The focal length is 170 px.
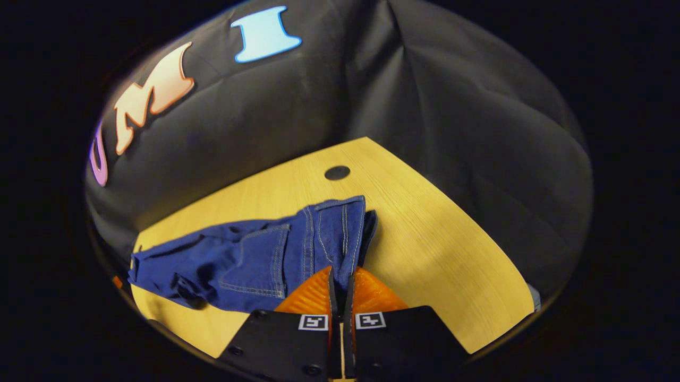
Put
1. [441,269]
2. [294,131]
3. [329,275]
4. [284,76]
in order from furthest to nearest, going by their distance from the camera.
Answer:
[294,131]
[284,76]
[441,269]
[329,275]

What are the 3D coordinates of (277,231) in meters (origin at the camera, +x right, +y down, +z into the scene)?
(-0.093, 0.059, 0.230)

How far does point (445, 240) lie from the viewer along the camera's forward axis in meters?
0.203

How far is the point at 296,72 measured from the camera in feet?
0.959

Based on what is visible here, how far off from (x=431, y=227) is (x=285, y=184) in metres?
0.315

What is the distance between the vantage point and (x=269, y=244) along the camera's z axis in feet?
0.702

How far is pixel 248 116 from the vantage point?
0.316 metres

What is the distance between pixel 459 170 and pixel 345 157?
1.338 feet

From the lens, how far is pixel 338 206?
22.4 centimetres

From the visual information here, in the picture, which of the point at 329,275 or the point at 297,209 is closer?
the point at 329,275

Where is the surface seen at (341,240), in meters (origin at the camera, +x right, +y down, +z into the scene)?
(0.001, 0.057, 0.184)

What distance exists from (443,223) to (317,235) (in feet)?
0.616

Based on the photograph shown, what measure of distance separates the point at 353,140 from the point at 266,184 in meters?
0.299

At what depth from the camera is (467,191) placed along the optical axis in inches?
19.09

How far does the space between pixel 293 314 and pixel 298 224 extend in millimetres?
173

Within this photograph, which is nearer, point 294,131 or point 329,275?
point 329,275

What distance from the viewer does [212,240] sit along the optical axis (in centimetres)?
23.3

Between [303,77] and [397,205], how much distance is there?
0.389m

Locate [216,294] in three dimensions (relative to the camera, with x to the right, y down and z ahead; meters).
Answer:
(-0.184, 0.168, 0.157)

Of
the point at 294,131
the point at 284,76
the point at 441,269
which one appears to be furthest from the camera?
the point at 294,131

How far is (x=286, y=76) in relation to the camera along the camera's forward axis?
0.951 ft

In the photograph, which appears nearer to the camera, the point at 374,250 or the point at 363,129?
the point at 374,250

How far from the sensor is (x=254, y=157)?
393 millimetres
